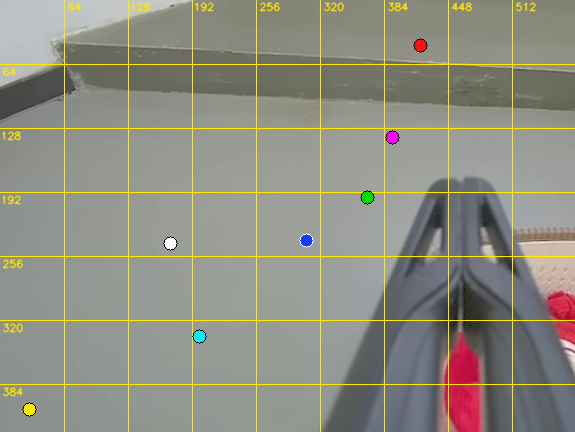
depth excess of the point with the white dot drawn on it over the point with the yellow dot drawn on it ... 10.3 cm.
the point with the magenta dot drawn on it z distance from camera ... 75.0 cm.
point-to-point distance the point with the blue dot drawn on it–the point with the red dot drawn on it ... 34.8 cm.
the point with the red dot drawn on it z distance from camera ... 76.6 cm.
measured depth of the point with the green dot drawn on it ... 68.5 cm.
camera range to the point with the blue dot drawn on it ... 65.6 cm.
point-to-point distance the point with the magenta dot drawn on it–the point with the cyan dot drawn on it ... 36.0 cm.
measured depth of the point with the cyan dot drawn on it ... 59.6 cm.
